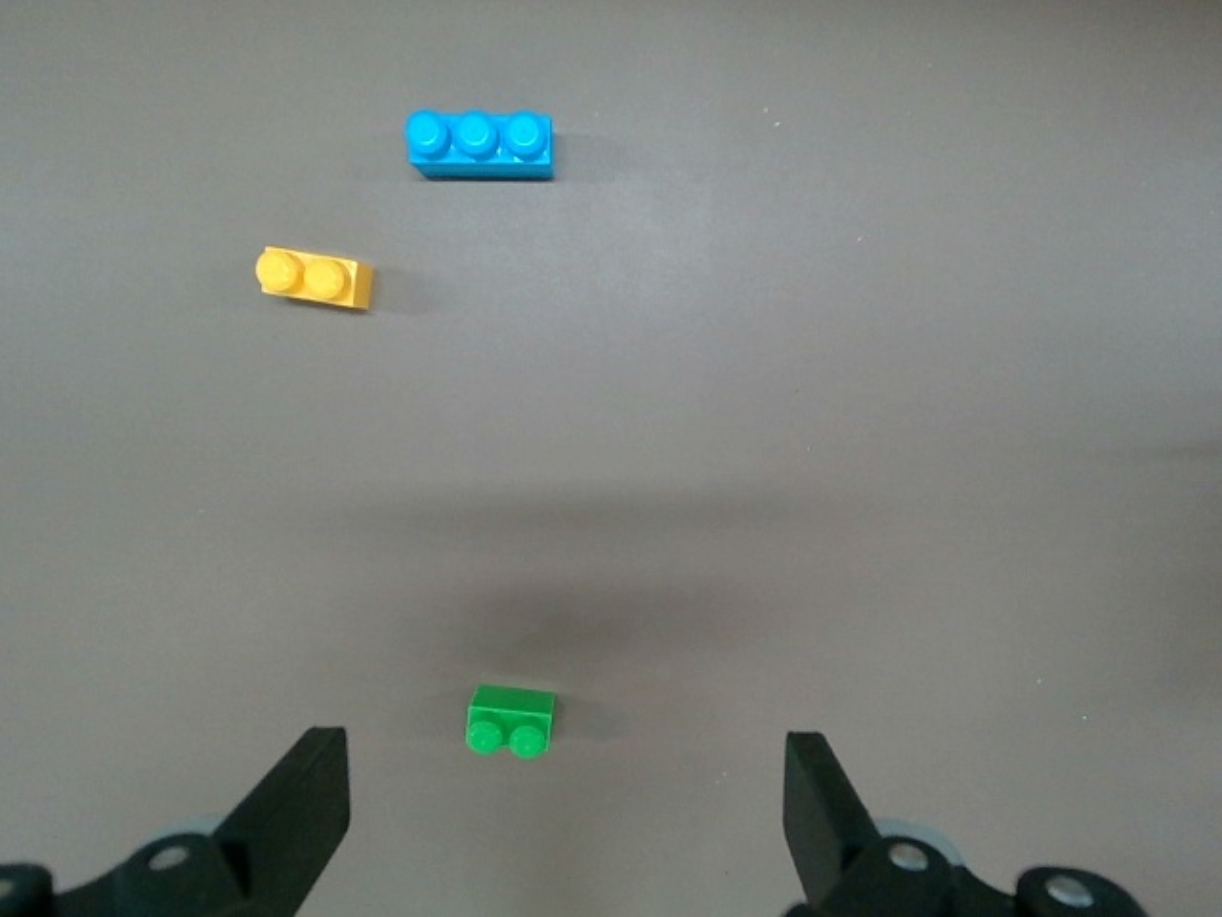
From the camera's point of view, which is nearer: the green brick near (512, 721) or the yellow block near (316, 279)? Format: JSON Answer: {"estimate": "yellow block"}
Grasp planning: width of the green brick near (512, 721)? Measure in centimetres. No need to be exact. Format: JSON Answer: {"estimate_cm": 5}
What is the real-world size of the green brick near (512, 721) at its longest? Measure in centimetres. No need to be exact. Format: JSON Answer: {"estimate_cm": 6}
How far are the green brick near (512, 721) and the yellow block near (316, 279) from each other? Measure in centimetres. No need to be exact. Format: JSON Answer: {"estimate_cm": 35}
